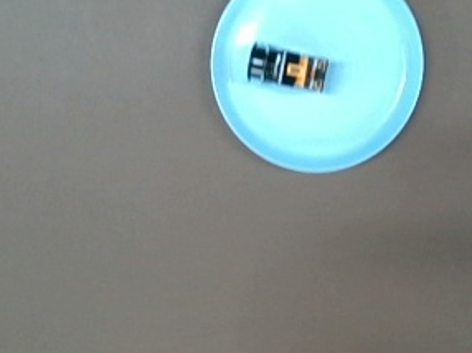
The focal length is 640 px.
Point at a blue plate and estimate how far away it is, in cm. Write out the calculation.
Pixel: (324, 7)
Edges: (212, 64), (423, 64)
Size in the image = 423 − 212 = 211 px
Actual size ≈ 18.6 cm
Depth = focal length × actual size / size in the image = 640 × 18.6 / 211 = 56.4 cm
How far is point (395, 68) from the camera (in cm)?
57.0
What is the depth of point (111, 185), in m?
0.596
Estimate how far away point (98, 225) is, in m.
0.604
